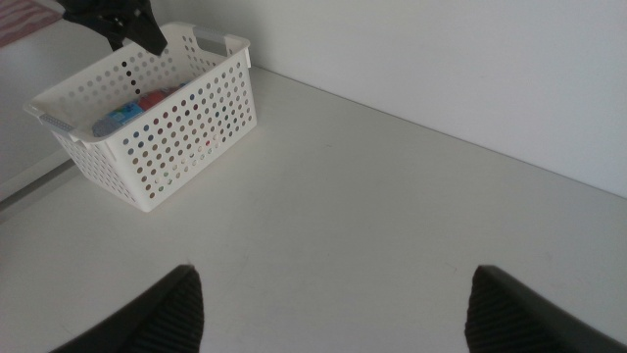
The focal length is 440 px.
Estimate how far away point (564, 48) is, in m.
0.48
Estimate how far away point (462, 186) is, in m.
0.58
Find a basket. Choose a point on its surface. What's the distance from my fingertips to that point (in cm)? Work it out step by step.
Where the fingertips would meet: at (334, 298), depth: about 11.9 cm
Basket: at (142, 161), depth: about 56.7 cm
Forward = object depth - fingertip depth = 56.7 - 11.9 = 44.8 cm
Right of the fingertips: about -21.8 cm
Down from the fingertips: about -5.4 cm
Distance = sqrt(forward^2 + right^2 + down^2) = sqrt(44.8^2 + (-21.8)^2 + (-5.4)^2) = 50.1 cm
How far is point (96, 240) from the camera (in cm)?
58.6
